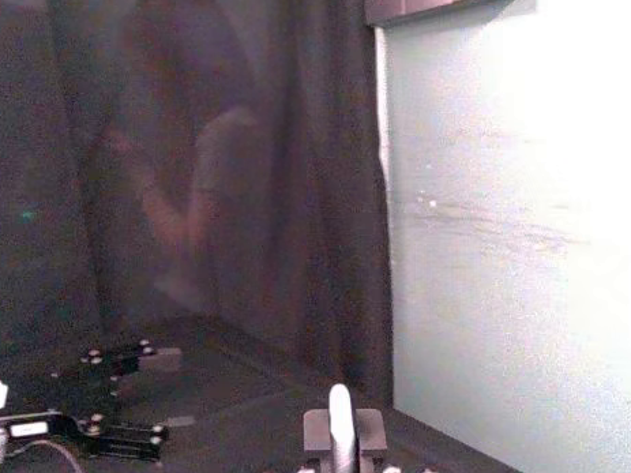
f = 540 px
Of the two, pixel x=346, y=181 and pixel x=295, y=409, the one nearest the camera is pixel x=295, y=409.
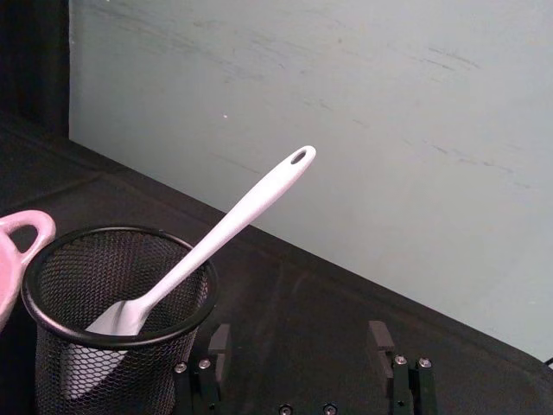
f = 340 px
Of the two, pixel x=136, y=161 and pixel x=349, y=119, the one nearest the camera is pixel x=349, y=119.
